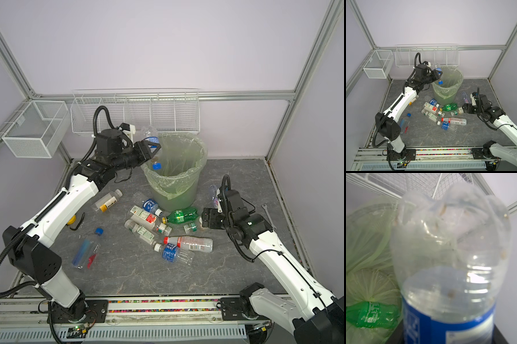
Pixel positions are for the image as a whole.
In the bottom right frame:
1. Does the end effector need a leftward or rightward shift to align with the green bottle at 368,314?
Left
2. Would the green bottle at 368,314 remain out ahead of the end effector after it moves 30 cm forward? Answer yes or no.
No
